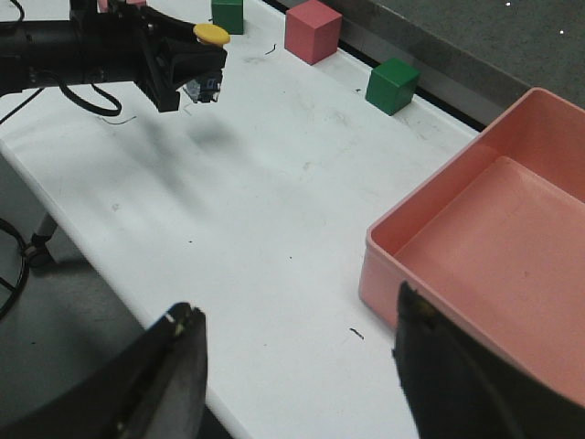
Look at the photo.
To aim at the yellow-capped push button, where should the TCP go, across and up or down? Move the gripper 3.5 in left and 3.0 in up.
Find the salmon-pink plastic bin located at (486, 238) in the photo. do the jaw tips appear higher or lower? In the photo, the jaw tips appear lower than the salmon-pink plastic bin located at (486, 238).
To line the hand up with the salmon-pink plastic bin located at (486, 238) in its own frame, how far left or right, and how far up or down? The sideways and vertical offset from the gripper's axis to the salmon-pink plastic bin located at (486, 238) is 8.4 in right and 5.3 in down.
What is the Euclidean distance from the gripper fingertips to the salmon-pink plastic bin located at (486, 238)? Around 17.3 in, I'd say.
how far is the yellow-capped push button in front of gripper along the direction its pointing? 15.9 in ahead.
